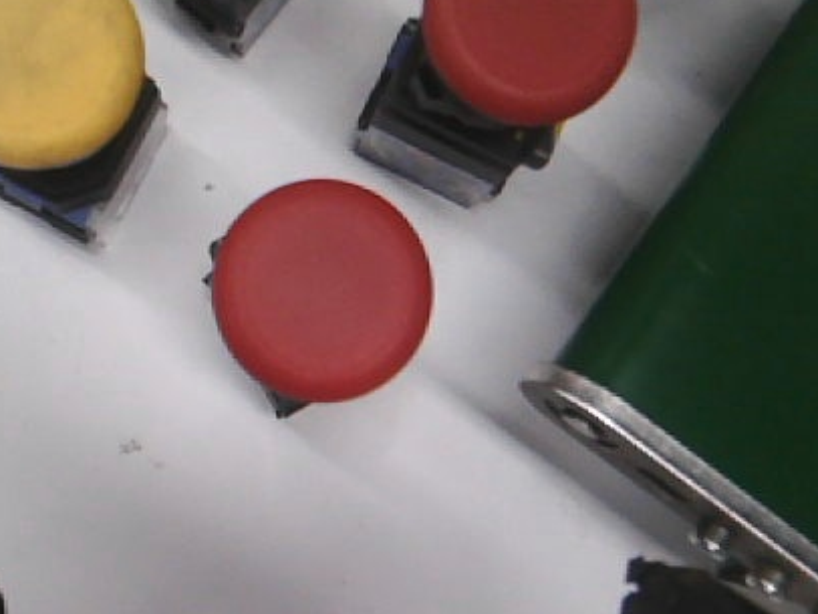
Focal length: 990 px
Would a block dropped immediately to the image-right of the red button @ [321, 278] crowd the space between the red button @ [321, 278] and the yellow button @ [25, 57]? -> No
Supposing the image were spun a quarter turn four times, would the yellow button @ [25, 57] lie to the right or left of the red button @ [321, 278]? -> Left
